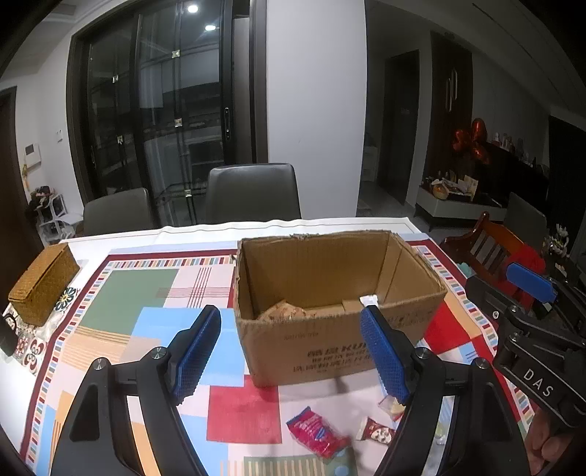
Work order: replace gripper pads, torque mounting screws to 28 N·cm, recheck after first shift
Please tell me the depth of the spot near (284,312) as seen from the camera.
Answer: 31.6 cm.
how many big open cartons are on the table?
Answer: just one
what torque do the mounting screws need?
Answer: The mounting screws need 28 N·cm.
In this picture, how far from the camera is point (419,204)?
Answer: 225.5 cm.
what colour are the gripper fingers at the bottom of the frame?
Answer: They're black.
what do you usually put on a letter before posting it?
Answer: a stamp
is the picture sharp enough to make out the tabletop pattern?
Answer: Yes, the patterned tabletop is in clear focus.
